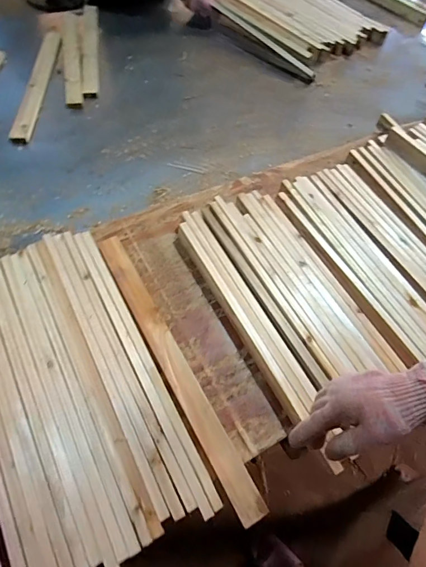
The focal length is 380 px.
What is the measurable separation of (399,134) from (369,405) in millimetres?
686

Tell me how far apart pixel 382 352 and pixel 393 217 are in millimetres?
312

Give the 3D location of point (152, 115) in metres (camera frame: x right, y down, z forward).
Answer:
(-0.155, -0.430, 0.968)

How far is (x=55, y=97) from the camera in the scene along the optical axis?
960mm

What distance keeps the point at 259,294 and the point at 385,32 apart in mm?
1158

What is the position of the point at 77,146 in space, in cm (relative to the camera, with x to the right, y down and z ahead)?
(-31.7, -32.1, 88.5)

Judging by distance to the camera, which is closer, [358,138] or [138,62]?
[358,138]

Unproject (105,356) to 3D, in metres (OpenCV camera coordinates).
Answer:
(-0.161, 0.110, 0.570)

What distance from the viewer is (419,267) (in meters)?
0.705

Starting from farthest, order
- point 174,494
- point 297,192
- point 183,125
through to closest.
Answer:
point 183,125, point 297,192, point 174,494

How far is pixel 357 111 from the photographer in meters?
1.052

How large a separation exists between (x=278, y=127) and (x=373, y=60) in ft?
1.554

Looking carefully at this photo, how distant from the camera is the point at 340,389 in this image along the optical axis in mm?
441

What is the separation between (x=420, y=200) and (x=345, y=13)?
0.916 meters

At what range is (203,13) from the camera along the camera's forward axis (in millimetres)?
1212

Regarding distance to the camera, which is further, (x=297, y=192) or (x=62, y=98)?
(x=62, y=98)

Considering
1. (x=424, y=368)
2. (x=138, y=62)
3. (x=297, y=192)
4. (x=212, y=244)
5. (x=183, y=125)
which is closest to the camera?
(x=424, y=368)

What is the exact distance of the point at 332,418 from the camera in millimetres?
423

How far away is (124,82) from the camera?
104.6 cm

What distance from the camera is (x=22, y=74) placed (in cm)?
107.4

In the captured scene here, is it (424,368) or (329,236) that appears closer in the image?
(424,368)

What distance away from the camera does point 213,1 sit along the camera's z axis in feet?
3.894

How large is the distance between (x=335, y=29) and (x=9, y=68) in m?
1.005
